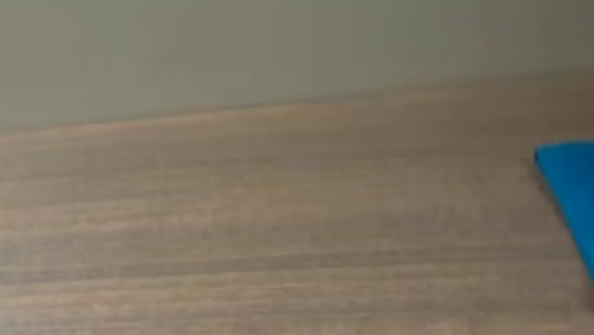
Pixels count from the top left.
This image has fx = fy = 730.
If I'm looking through this camera, how far away is the spot at (127, 32)? Use a full sentence. -> The z-distance from the camera to the spot at (127, 32) is 593 mm.
What's the camera's distance to the spot at (374, 203)? Use a full sentence. -> The image puts the spot at (374, 203) at a depth of 484 mm.
The spot at (367, 14) and the spot at (138, 201): which of them is farther from the lens? Use a full sentence. -> Checking the spot at (367, 14) against the spot at (138, 201), the farther from the camera turns out to be the spot at (367, 14).
Camera-to-spot at (48, 295) range? Use a full sentence. -> Relative to the camera, the spot at (48, 295) sits at a depth of 425 mm.
What depth does the camera see the spot at (412, 284) at? Use a full sentence. -> From where the picture was taken, the spot at (412, 284) is about 409 mm away.
How far away does the spot at (322, 3) sit from the point where this was shot? Use a full sentence. -> The spot at (322, 3) has a depth from the camera of 588 mm.
